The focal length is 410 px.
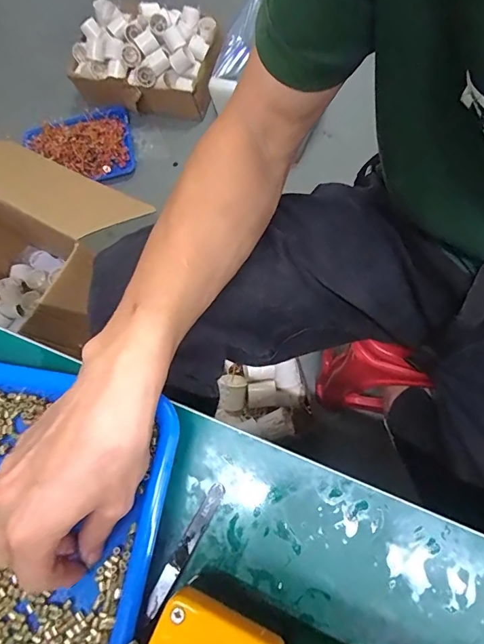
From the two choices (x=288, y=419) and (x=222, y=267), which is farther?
(x=288, y=419)

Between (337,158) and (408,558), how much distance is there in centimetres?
58.8

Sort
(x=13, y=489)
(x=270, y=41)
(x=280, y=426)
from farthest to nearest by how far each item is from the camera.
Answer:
(x=280, y=426) > (x=270, y=41) > (x=13, y=489)

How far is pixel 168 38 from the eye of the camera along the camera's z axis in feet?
3.69

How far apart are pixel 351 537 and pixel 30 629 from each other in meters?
0.21

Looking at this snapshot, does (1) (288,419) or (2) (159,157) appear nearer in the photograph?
(1) (288,419)

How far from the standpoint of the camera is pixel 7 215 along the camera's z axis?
1015 mm

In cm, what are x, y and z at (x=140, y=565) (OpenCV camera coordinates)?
(-6.1, 14.7, 25.8)

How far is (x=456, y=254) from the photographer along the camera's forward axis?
0.40 meters

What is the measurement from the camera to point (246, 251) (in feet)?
1.02

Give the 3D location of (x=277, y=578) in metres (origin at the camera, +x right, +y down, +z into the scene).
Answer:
(0.024, 0.163, 0.264)

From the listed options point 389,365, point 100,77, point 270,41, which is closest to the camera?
point 270,41

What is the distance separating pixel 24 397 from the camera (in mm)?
312

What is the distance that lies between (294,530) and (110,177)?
3.912 feet

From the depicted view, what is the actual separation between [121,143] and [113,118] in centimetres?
8.1

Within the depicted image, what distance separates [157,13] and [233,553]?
51.97 inches

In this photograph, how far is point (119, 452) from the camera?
23.2 cm

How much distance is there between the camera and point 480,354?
0.42m

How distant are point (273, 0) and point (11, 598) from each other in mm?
410

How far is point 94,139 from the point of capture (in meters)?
1.25

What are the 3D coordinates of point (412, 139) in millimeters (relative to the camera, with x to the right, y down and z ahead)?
(131, -140, 305)

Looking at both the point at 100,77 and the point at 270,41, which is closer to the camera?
the point at 270,41

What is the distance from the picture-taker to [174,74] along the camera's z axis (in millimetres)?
1136
